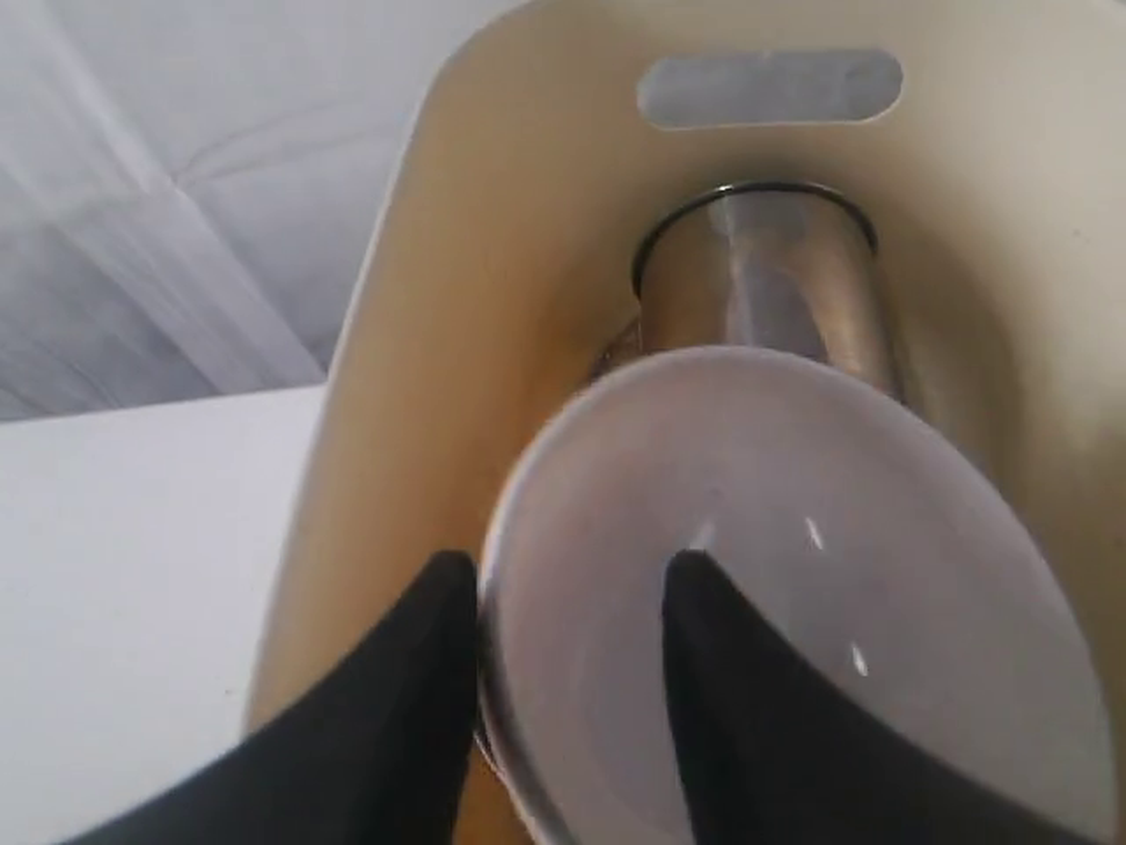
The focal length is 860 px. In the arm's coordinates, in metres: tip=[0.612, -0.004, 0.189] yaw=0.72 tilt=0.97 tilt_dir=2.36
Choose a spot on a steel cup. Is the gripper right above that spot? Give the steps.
Steel cup: at (766, 284)
Going straight down, the gripper lands at: (621, 817)
Error right in the picture: about 0.053 m
Error up in the picture: about 0.136 m
Picture right, in the arm's axes = (cos(yaw), sin(yaw)) = (cos(0.72), sin(0.72)) = (0.752, 0.659)
Picture up, in the arm's axes = (-sin(yaw), cos(yaw)) = (-0.659, 0.752)
Move = error right * picture right + error up * picture up = 0.053 * (0.752, 0.659) + 0.136 * (-0.659, 0.752) = (-0.050, 0.137) m
Goal = tip + move = (0.612, -0.004) + (-0.050, 0.137) = (0.562, 0.133) m
Distance to move = sqrt((-0.050)^2 + 0.137^2) = 0.146 m
Lined up (within 0.02 m)? 0.146 >= 0.02, so no
